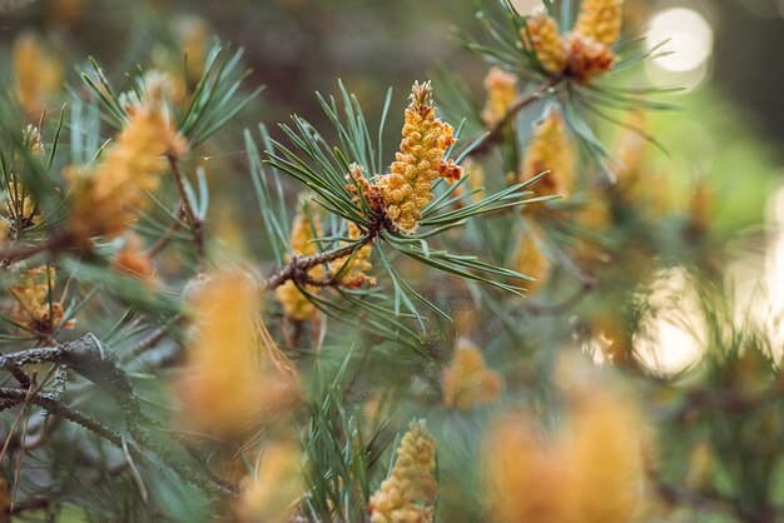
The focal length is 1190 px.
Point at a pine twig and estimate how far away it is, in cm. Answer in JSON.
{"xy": [189, 210], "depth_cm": 32.8}
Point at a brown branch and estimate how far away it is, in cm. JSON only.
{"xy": [319, 259], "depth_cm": 28.7}
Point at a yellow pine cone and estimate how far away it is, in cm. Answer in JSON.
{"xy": [125, 169], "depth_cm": 23.8}
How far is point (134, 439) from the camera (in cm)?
27.7
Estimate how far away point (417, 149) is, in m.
0.274
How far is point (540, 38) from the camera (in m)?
0.349
